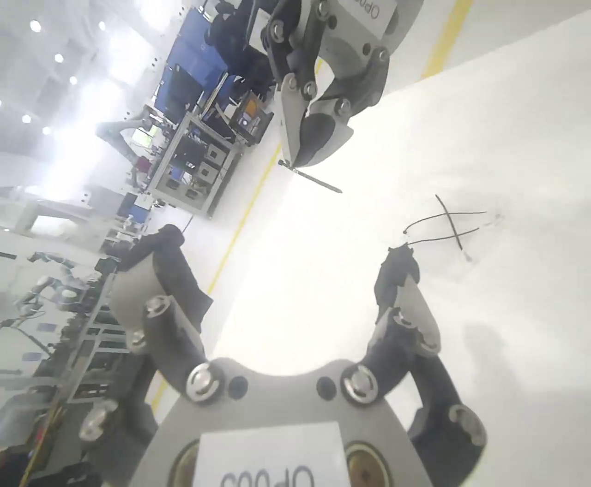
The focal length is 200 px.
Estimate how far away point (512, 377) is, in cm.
19.0
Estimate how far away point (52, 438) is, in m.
2.548
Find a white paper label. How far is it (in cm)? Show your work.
Position in the image: (302, 455)
Opposite edges: (198, 454), (344, 454)
Size in pixels = 344 - 198 = 146 px
Real size ≈ 3.3 cm
Distance = focal length × real size / size in pixels = 200 × 3.3 / 146 = 4.5 cm
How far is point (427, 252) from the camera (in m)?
0.279
